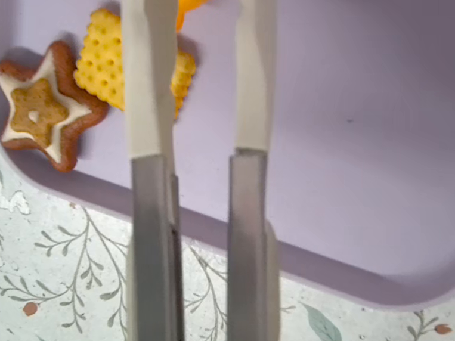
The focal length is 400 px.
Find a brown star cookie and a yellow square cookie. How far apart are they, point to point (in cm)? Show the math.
Brown star cookie: pixel (53, 111), depth ≈ 16.9 cm
Yellow square cookie: pixel (101, 56), depth ≈ 16.8 cm
Offset across the image ≈ 2.9 cm
Depth offset = 16.9 - 16.8 = 0.1 cm
Straight-line distance = sqrt(offset across the image^2 + depth offset^2) = sqrt(2.9^2 + 0.1^2) = 2.9 cm
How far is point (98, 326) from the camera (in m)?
0.224
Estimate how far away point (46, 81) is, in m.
0.169
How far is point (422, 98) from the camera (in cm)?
15.6
